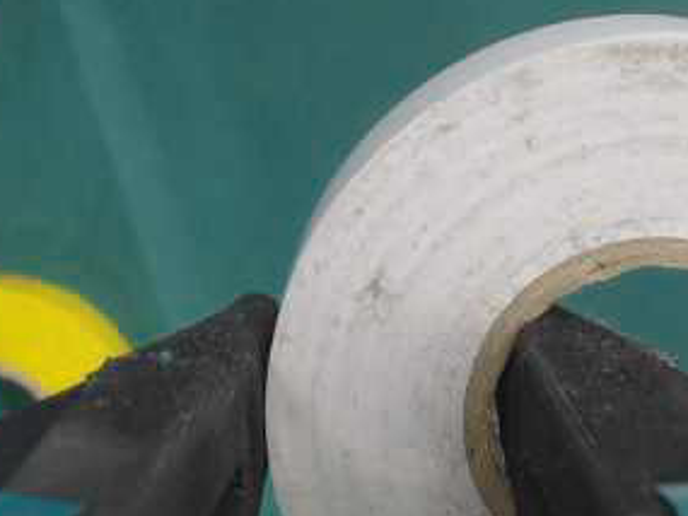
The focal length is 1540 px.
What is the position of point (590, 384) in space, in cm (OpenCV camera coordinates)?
(2.1, 1.1, 12.8)

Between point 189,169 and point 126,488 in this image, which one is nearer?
point 126,488

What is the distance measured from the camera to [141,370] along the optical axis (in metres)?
0.13

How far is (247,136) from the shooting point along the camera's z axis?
392mm

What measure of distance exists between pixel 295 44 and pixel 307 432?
25.0 cm

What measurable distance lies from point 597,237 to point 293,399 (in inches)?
1.30

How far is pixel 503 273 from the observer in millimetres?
143

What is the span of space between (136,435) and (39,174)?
287 mm

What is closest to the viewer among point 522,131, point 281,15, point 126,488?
point 126,488

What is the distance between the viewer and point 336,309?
0.14 meters

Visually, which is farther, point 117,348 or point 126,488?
point 117,348

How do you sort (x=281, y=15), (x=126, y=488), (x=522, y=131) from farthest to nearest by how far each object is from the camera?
(x=281, y=15), (x=522, y=131), (x=126, y=488)

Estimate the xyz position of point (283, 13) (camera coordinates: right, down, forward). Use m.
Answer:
(-0.015, -0.062, 0.388)

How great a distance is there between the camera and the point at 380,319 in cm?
14.5

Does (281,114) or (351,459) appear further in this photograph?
(281,114)

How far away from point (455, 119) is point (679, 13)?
0.27 m

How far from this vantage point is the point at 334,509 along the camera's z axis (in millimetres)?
151

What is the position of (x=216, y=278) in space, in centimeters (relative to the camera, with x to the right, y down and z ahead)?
(-3.3, 0.5, 39.7)

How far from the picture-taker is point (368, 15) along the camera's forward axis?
38.8 cm

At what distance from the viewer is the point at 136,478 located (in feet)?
0.34

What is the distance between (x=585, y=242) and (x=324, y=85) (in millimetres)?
255

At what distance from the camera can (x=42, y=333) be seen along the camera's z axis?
1.250ft
